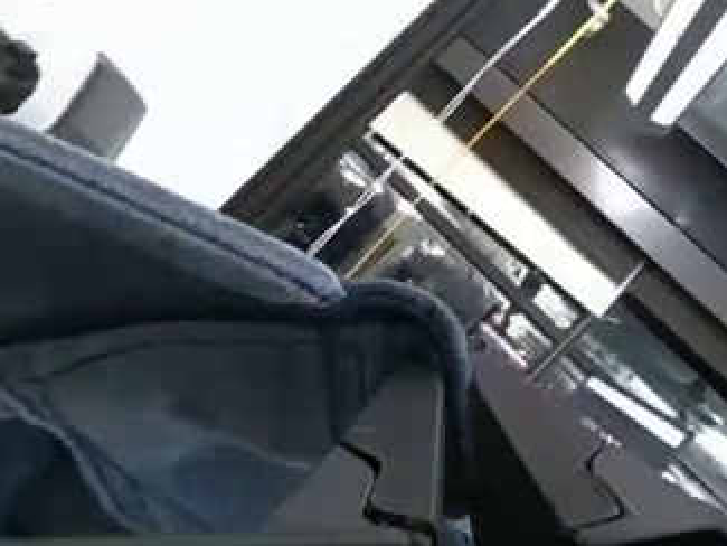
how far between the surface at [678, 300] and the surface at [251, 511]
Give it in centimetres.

421 centimeters.

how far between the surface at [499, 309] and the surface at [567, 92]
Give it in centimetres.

140 centimeters.

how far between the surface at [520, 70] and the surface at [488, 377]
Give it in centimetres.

462 centimeters.

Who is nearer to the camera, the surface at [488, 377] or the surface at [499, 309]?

The surface at [488, 377].

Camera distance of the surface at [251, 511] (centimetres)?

14 centimeters.

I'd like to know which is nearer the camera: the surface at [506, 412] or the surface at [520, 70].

The surface at [506, 412].

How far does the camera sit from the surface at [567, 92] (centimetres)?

438 centimeters.

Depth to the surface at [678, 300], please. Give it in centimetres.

396 centimeters.

